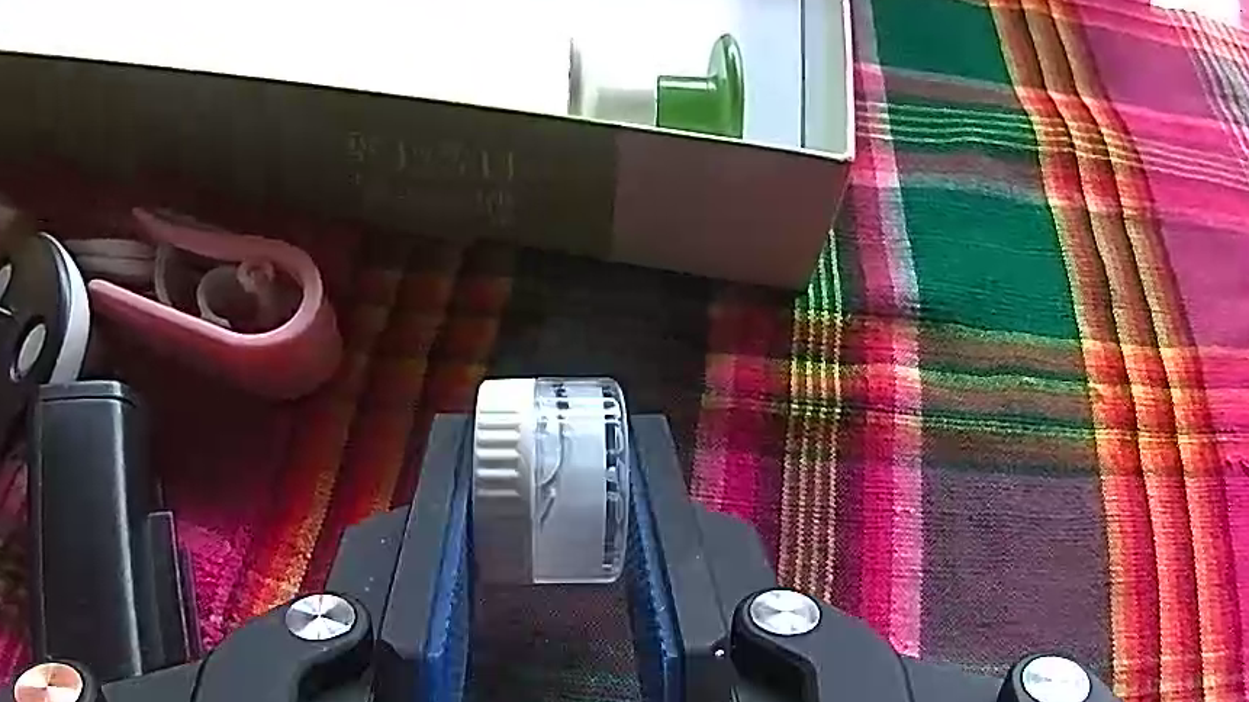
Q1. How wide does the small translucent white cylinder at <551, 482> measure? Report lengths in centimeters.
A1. About 1.9 centimeters

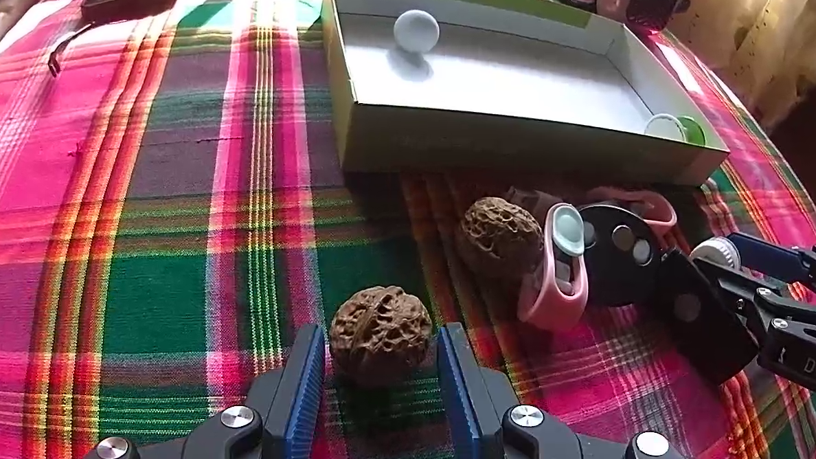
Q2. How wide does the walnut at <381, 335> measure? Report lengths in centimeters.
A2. About 2.9 centimeters

